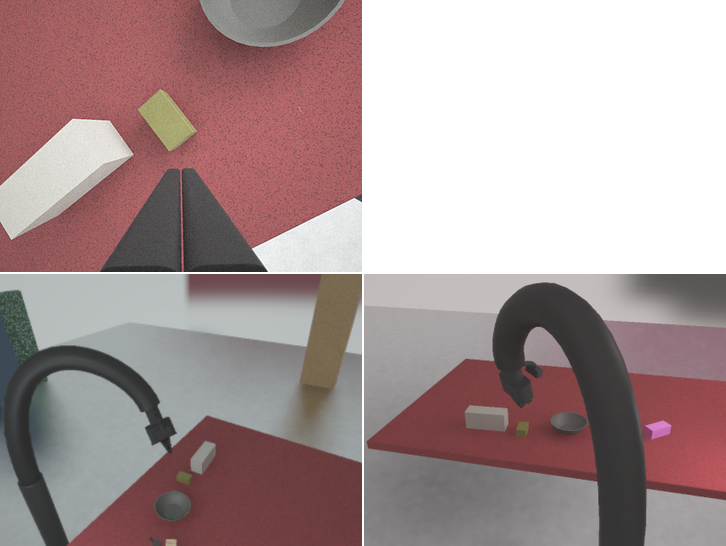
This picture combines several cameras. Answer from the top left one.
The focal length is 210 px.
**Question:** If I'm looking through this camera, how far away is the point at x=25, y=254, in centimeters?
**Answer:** 28.6 centimeters.

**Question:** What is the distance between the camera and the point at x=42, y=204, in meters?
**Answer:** 0.202 meters.

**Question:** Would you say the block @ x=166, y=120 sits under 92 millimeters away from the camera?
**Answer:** No.

